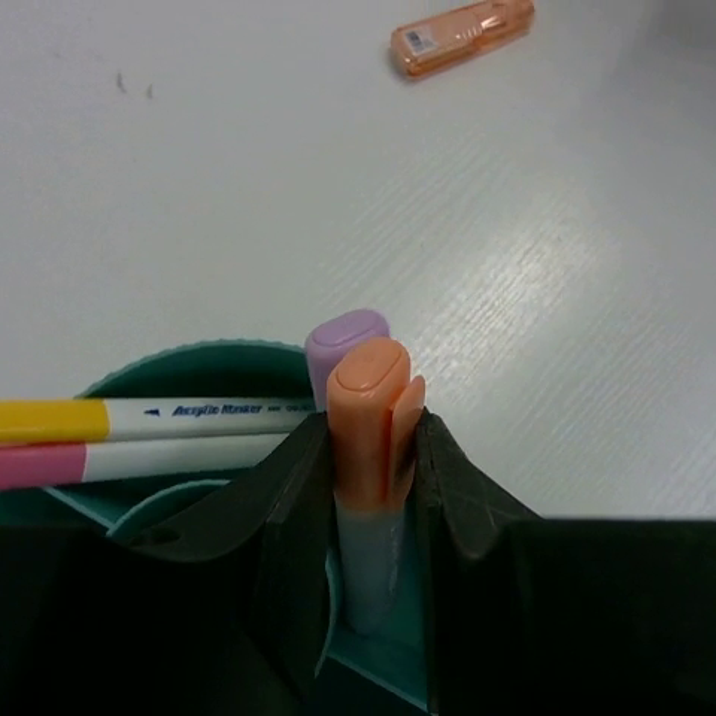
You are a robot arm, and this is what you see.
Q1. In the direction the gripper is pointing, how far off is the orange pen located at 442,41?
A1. Approximately 248 millimetres

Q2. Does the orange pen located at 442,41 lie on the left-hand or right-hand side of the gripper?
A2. Right

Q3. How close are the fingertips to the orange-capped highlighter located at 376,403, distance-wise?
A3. Approximately 28 millimetres

